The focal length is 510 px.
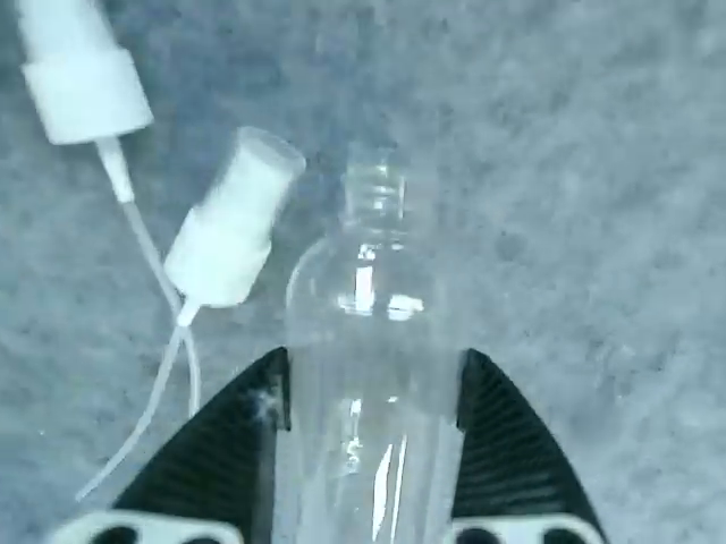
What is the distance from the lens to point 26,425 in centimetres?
18.8

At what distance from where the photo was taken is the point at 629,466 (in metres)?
0.17

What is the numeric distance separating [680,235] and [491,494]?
0.09 meters

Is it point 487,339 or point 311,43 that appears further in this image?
point 487,339

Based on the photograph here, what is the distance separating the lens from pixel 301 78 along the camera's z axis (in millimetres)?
120

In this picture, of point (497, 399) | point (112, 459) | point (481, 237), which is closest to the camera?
point (497, 399)

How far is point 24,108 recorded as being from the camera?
13.1 centimetres

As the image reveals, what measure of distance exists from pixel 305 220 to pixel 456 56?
55 millimetres

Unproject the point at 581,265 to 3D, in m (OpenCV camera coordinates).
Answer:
(0.054, -0.002, 0.136)

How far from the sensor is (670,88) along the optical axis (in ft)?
0.37

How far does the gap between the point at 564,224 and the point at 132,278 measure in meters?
0.12

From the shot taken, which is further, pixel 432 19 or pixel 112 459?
pixel 112 459

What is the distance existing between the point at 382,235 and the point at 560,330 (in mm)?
59

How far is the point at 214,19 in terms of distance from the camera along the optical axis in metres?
0.12

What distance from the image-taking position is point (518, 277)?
0.457 ft

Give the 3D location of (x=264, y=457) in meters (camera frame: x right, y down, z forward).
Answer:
(-0.020, 0.034, 0.094)

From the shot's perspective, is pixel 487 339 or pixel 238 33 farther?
pixel 487 339

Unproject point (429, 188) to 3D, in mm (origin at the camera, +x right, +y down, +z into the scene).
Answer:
(14, -21, 130)

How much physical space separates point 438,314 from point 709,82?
0.08 meters

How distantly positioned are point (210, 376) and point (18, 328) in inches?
2.50

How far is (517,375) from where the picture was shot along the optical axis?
0.509 ft

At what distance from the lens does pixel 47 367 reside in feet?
0.57

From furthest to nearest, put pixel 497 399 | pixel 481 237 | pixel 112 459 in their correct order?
pixel 112 459, pixel 481 237, pixel 497 399
